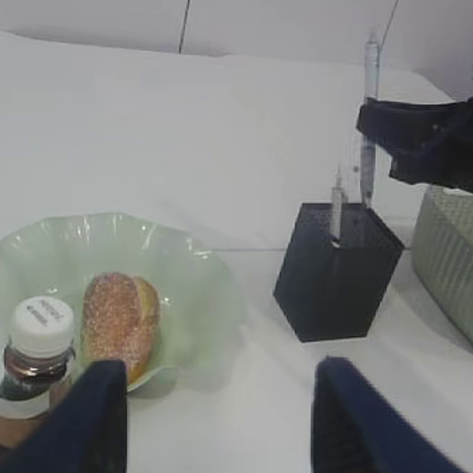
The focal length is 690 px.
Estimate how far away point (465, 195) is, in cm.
78.7
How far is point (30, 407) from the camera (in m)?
0.374
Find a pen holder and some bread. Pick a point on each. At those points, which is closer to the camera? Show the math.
Pen holder: pixel (331, 284), depth ≈ 60.6 cm
Bread: pixel (120, 305), depth ≈ 53.7 cm
Compare the depths: 53.7 < 60.6
Closer to the camera: bread
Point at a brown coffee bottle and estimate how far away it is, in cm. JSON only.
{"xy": [40, 355], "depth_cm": 35.8}
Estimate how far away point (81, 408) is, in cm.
9.8
